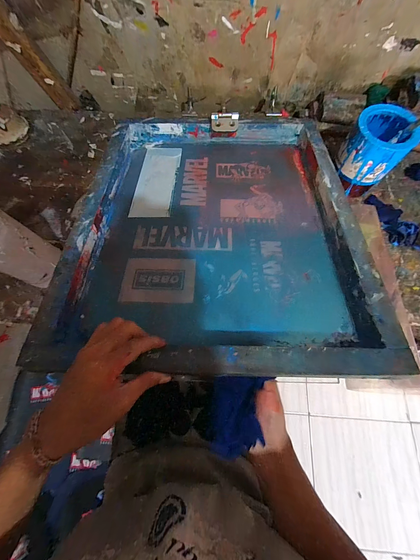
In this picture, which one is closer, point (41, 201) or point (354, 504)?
point (41, 201)

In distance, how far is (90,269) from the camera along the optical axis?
0.37m

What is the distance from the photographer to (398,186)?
0.55 metres

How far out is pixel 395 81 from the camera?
0.56 m

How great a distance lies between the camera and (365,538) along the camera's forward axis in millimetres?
888

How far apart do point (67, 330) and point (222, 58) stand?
2.153ft

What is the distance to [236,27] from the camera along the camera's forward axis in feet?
1.55

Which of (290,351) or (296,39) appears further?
(296,39)

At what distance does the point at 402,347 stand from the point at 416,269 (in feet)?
0.98

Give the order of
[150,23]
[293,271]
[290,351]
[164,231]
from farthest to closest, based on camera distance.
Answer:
[150,23] > [164,231] > [293,271] > [290,351]

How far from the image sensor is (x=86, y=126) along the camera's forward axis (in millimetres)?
592

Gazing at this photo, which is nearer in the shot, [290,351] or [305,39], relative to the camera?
[290,351]

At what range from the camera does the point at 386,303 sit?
1.031 ft

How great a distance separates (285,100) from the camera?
2.014 feet

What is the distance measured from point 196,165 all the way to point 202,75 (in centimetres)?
25.5

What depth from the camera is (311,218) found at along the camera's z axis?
439 millimetres

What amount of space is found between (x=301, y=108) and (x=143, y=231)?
22.31 inches

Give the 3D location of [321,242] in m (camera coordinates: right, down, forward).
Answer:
(0.193, -0.067, 0.414)

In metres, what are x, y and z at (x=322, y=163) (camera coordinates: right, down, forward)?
(0.219, -0.230, 0.459)

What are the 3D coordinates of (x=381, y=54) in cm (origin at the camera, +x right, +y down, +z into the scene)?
(37.7, -50.1, 51.1)

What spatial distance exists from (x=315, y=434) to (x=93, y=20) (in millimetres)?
1407

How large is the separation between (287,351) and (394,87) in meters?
0.71

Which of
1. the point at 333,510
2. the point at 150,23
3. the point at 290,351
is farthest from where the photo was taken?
the point at 333,510
